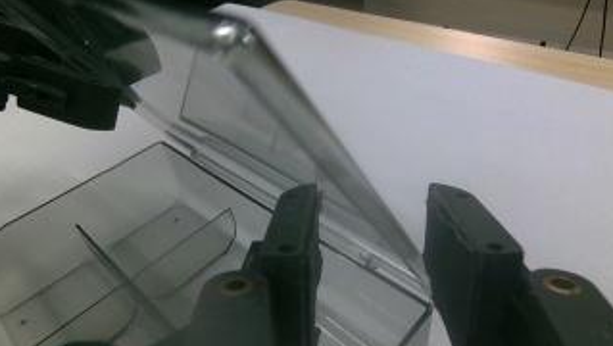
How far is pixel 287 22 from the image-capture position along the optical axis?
1.674 ft

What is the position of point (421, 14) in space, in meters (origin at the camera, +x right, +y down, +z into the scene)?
(0.439, -0.599, 1.577)

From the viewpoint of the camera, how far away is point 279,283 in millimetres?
74

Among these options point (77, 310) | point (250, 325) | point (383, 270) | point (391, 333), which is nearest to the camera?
point (250, 325)

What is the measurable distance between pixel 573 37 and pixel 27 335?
60.36 inches

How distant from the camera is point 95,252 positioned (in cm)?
23.2

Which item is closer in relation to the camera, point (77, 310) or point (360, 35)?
point (77, 310)

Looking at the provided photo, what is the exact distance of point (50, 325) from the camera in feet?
0.686

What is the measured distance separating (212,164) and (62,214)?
0.079 meters

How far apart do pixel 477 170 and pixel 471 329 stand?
0.202m

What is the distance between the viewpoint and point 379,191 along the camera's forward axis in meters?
0.254

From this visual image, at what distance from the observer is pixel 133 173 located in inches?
9.42

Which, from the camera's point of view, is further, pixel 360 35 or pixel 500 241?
pixel 360 35

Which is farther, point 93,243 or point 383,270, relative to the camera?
point 93,243

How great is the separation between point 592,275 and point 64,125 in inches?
16.02

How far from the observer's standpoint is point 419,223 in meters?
0.227

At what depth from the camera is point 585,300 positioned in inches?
2.30

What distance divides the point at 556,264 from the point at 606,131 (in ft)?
0.420

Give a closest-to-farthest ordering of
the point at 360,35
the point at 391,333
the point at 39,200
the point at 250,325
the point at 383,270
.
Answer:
the point at 250,325, the point at 383,270, the point at 391,333, the point at 39,200, the point at 360,35

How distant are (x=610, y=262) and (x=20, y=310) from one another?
29.5cm

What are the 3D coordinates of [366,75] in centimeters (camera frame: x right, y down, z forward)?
(5.4, -8.6, 37.4)

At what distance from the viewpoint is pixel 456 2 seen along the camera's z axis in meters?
1.465

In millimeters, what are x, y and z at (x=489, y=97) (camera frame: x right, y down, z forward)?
(142, -59, 317)
